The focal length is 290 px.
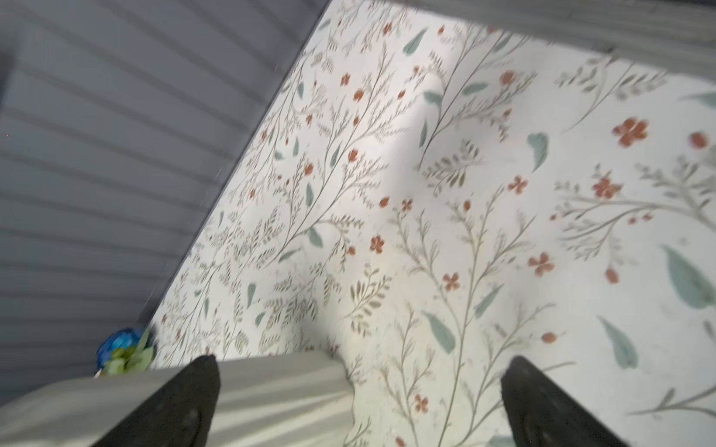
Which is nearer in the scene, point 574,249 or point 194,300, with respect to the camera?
point 574,249

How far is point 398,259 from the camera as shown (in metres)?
0.265

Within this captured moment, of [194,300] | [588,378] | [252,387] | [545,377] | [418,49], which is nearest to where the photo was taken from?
[545,377]

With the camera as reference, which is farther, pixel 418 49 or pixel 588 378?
pixel 418 49

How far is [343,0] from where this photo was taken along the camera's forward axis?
0.413 meters

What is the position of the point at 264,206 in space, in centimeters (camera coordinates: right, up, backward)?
(-13.5, 2.5, -42.6)

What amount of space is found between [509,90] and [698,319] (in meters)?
0.175

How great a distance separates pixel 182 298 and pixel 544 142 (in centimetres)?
57.0

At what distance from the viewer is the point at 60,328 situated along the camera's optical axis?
55.6 centimetres

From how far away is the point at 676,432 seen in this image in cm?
14.6

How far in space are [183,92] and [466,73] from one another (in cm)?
41.2

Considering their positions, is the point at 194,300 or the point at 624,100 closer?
the point at 624,100

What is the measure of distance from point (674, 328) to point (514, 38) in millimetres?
217

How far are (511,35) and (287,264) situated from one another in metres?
0.318

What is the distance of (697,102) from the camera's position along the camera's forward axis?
16.1 centimetres

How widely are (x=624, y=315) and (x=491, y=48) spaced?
0.212 m

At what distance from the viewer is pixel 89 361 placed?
63.3 cm

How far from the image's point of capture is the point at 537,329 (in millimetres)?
190

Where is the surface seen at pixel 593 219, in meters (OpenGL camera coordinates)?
(0.147, 0.003, -0.181)

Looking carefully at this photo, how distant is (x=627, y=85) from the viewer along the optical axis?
183 mm

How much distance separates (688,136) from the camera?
16.1 cm

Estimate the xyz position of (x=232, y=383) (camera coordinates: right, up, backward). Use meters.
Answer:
(-0.079, -0.094, -0.192)

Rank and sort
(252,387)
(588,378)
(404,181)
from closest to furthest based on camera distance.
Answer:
(588,378)
(252,387)
(404,181)
